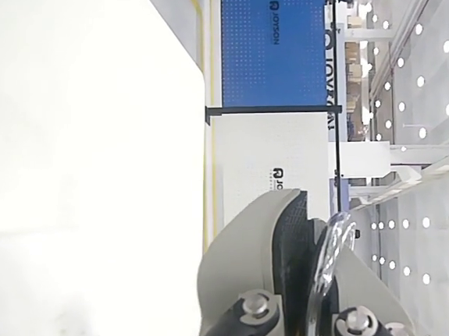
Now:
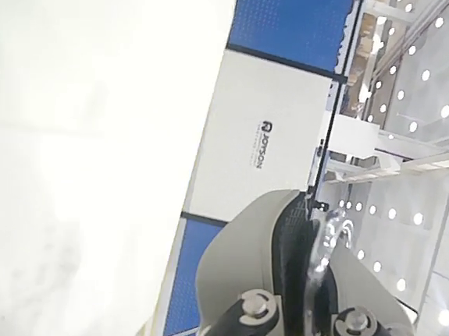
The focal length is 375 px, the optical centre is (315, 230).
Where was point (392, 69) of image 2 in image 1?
[386, 86]
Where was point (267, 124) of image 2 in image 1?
[277, 170]
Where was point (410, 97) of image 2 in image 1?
[411, 106]
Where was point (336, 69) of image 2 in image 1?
[328, 102]
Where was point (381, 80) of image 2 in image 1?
[379, 99]
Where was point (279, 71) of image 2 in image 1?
[276, 119]
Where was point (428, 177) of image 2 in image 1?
out of view
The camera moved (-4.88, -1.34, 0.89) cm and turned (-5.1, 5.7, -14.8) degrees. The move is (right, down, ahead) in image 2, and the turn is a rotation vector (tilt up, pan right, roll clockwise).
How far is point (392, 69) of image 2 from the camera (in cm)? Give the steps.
In image 1: (386, 86)
Lens distortion: small
With the camera's turn undone = (386, 86) rotated by (5.1, -5.7, 14.8) degrees = (389, 69)
Parallax in x = 389 − 392 = -3 px, too small to triangulate
Depth ≈ 845.8 cm
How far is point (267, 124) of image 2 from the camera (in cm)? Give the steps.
In image 1: (277, 170)
Lens distortion: small
With the camera's turn undone = (277, 170) rotated by (5.1, -5.7, 14.8) degrees = (260, 122)
Parallax in x = 260 − 267 = -7 px, too small to triangulate
Depth ≈ 323.7 cm
